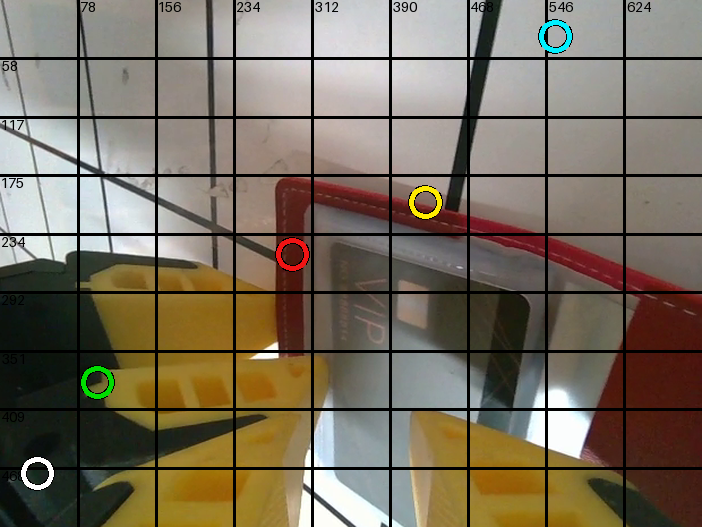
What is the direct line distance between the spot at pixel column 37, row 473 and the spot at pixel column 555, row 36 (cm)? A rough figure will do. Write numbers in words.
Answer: thirteen centimetres
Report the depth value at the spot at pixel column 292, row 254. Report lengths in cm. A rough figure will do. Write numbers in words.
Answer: fourteen centimetres
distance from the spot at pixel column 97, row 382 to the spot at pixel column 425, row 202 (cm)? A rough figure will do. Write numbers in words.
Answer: nine centimetres
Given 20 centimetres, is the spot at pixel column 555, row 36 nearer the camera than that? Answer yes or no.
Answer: yes
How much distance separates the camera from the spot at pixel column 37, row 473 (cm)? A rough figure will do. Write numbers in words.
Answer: eight centimetres
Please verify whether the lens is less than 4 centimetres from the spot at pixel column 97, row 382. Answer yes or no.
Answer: no
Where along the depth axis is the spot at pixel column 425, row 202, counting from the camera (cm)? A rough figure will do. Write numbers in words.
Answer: twelve centimetres
